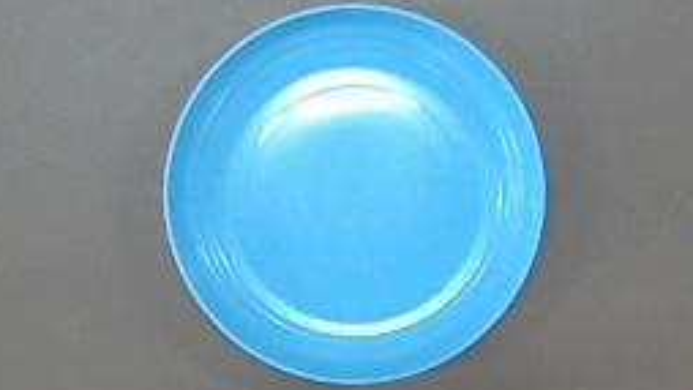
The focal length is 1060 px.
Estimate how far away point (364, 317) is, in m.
0.572
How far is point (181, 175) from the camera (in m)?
0.550
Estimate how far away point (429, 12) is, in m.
0.562
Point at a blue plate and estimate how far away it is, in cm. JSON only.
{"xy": [358, 189], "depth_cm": 56.6}
